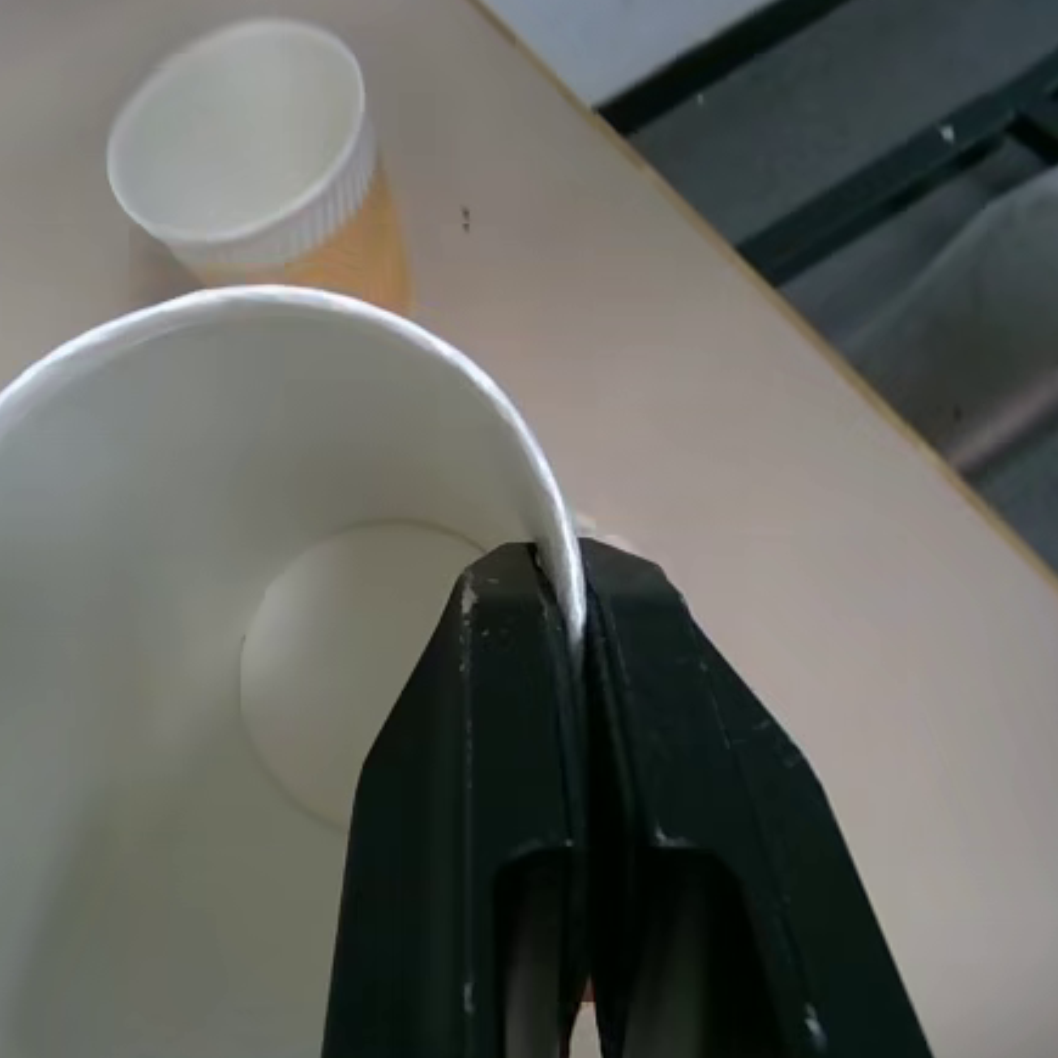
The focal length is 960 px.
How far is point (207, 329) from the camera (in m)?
0.093
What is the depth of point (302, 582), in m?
0.152
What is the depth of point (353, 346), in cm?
9.1
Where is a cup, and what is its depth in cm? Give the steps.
Location: (242, 156)
Opposite edges: (132, 216), (374, 154)
Apparent size = √((374 − 132)² + (216 − 154)²) = 250 px
Physical size ≈ 6.6 cm
Distance from the camera = focal length × physical size ÷ apparent size = 960 × 6.6 ÷ 250 = 25.3 cm
